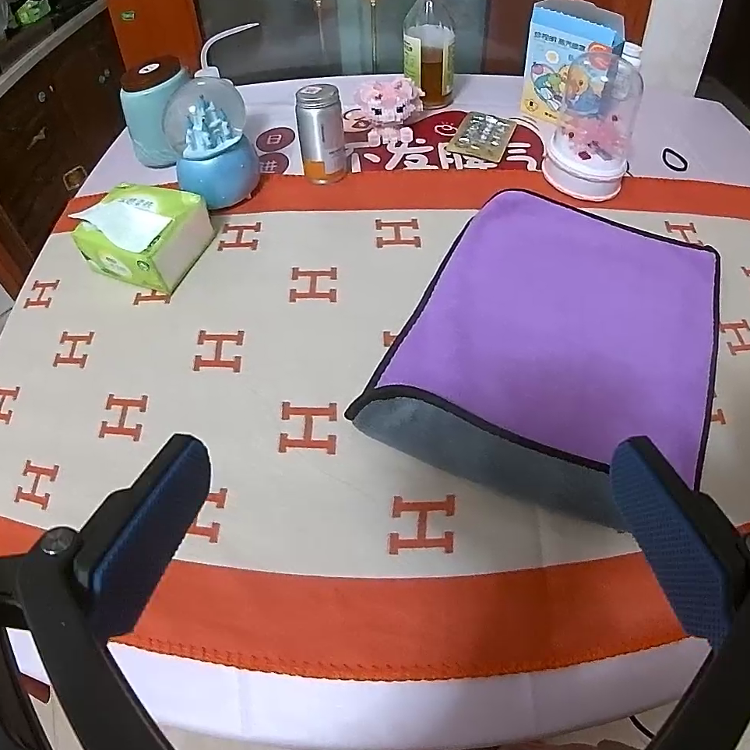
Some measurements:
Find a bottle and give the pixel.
[430, 41]
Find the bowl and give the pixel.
I can't see the bowl here.
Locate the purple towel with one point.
[563, 321]
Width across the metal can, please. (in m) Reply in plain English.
The metal can is approximately 0.054m in width.
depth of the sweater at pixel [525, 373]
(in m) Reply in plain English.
I can't find the sweater in this picture.
